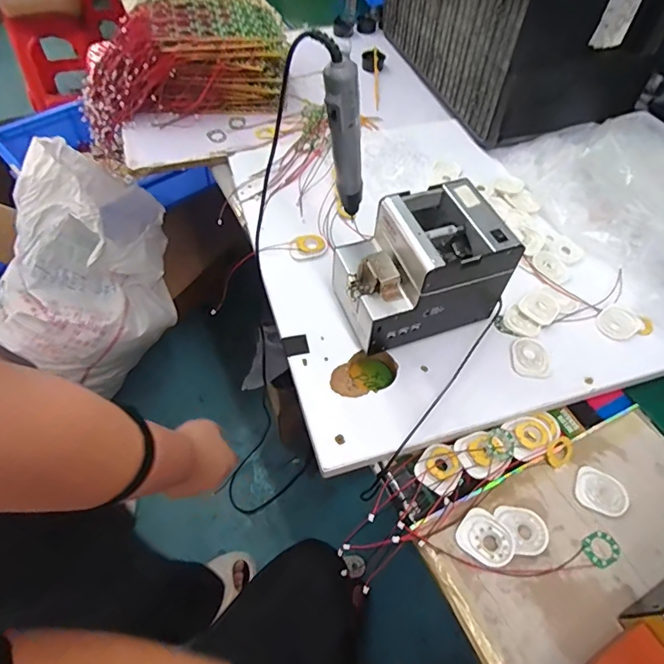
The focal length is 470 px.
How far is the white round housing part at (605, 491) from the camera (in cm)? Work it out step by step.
Edge pixels: (575, 481), (629, 505)
Physical size ≈ 6.9 cm
Apparent size = √((629 - 575)² + (505 - 481)²) = 59 px
Depth = focal length × physical size / apparent size = 470 × 6.9 / 59 = 55.0 cm
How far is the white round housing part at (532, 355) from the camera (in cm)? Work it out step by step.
Edge pixels: (530, 338), (530, 378)
Physical size ≈ 5.2 cm
Apparent size = 378 - 338 = 40 px
Depth = focal length × physical size / apparent size = 470 × 5.2 / 40 = 61.1 cm
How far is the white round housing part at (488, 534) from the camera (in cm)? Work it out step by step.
Edge pixels: (461, 520), (511, 560)
Physical size ≈ 6.8 cm
Apparent size = √((511 - 461)² + (560 - 520)²) = 64 px
Depth = focal length × physical size / apparent size = 470 × 6.8 / 64 = 49.9 cm
